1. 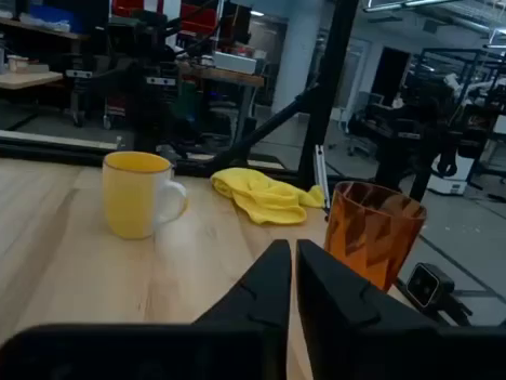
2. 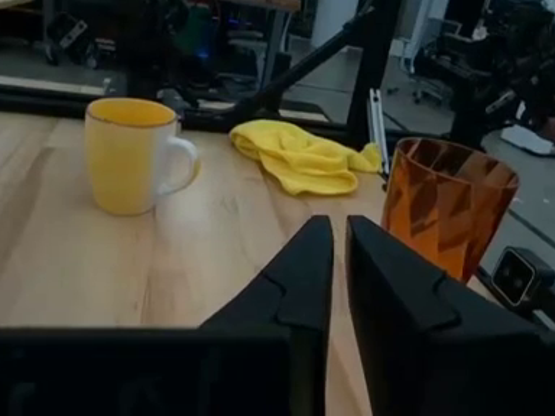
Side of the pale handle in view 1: left.
